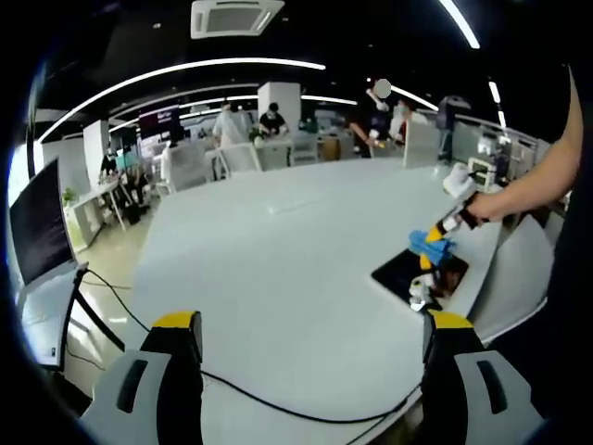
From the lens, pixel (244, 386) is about one hundred eighty-five millimetres away.
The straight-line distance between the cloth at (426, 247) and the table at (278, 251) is three hundred fifty-five millimetres.
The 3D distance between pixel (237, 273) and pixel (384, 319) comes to two hundred ninety-seven millimetres.
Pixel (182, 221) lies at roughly six hundred thirteen millimetres from the camera.
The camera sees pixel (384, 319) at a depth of two hundred seventy-seven millimetres.
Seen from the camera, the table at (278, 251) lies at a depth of four hundred fifty-two millimetres.
